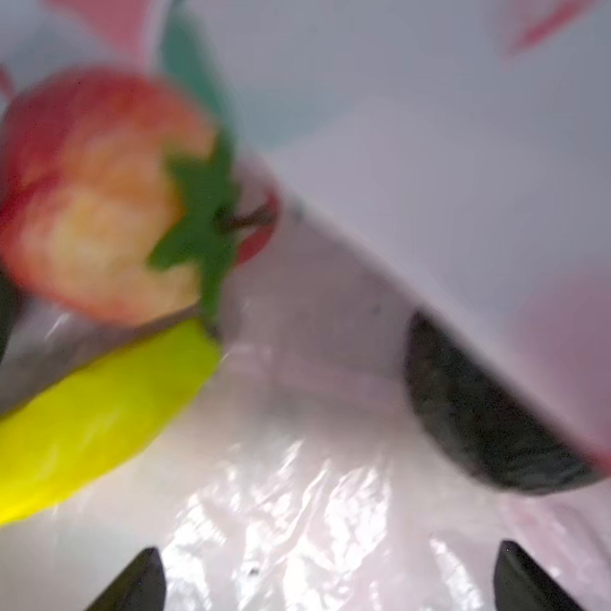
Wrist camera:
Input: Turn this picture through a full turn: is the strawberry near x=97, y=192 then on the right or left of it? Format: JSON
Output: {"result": "left"}
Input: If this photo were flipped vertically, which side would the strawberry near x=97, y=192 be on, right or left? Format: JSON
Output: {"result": "left"}
